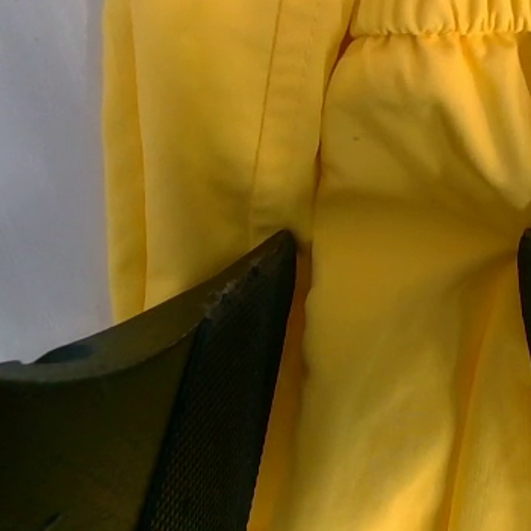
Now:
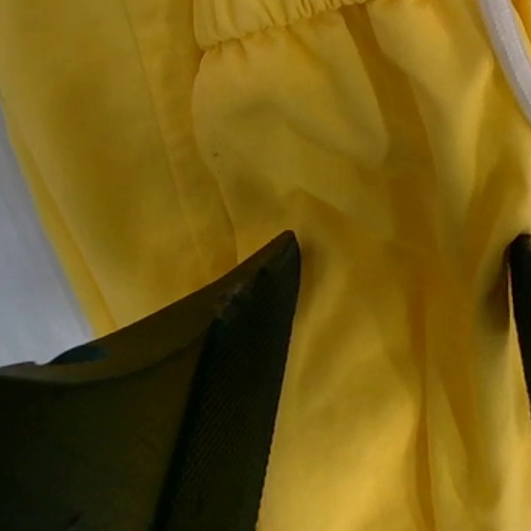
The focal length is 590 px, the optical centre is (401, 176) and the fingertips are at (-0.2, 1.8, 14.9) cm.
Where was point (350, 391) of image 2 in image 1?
[402, 415]
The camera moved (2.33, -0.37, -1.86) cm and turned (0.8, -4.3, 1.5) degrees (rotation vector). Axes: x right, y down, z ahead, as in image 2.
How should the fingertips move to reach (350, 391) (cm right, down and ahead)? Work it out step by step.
Same point in image 1: (402, 415)
Lens distortion: small
Without the rotation = (402, 415) rotated by (-0.8, 4.3, -1.5) degrees = (453, 425)
Disparity in x = 453 - 350 = 103 px
Pixels from centre = 453 - 401 = 52 px
Depth = (focal length * move right - pixels from centre * move ahead) / disparity = (590 * 2.33 - 52 * (-1.86)) / 103 = (1374.7 - (-96.72)) / 103 = 1471.42 / 103 = 14.3 cm
Right of the camera = (x - centre x) * depth / focal length = (350 - 401) * 14.3 / 590 = -1.2 cm
Down from the camera = (y - centre y) * depth / focal length = (391 - 176) * 14.3 / 590 = 5.2 cm
Offset = (right, down, depth) - fingertips = (-1.2, 5.2, 14.3) - (-0.2, 1.8, 14.9) = (-1.0, 3.4, -0.6) cm
Between the fingers? maybe
